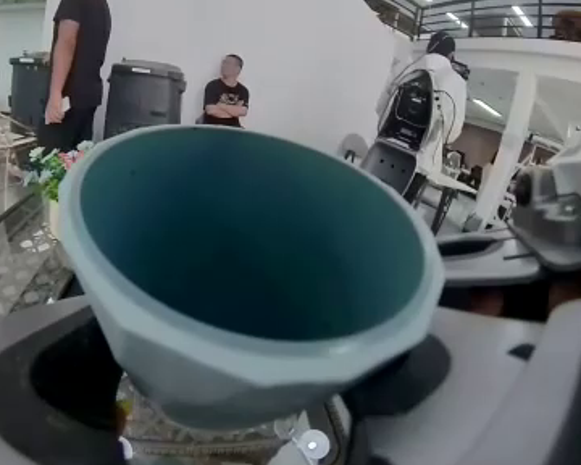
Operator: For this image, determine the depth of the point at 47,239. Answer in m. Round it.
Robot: The point at 47,239 sits about 0.32 m away.
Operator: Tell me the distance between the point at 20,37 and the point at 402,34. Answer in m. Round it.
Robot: It comes to 7.20 m.
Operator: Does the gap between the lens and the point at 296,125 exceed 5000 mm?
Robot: No
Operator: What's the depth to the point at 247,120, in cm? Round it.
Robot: The camera is 233 cm from the point at 247,120.
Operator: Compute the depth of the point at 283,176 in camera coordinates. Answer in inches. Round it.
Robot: I'd estimate 4 in.
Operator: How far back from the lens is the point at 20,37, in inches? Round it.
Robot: Estimated at 56 in.
